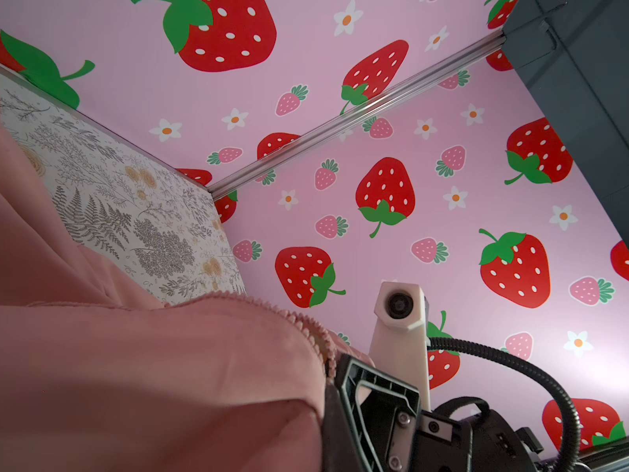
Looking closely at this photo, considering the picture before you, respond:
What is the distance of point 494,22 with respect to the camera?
2.315 ft

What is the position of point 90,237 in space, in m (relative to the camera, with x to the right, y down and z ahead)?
(-0.288, 0.003, 0.346)

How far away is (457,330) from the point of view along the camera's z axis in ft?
2.194

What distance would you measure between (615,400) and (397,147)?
0.777 metres

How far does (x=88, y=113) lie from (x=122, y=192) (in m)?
0.148

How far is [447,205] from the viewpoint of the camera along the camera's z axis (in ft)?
2.341

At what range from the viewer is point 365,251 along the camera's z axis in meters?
0.738

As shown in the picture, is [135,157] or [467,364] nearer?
[135,157]

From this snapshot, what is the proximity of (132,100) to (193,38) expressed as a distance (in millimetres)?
150

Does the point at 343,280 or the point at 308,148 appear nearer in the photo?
the point at 343,280

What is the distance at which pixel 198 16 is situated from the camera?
412 mm

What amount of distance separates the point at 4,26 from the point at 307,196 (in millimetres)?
588

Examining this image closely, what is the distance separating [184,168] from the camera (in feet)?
2.268

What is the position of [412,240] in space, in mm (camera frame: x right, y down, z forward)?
(270, 13, 719)

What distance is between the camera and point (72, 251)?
9.80 inches

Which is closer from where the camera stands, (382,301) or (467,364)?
(382,301)

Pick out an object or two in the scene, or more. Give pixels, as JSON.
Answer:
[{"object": "zipper teeth", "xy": [312, 332]}]

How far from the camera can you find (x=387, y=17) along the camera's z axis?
21.70 inches
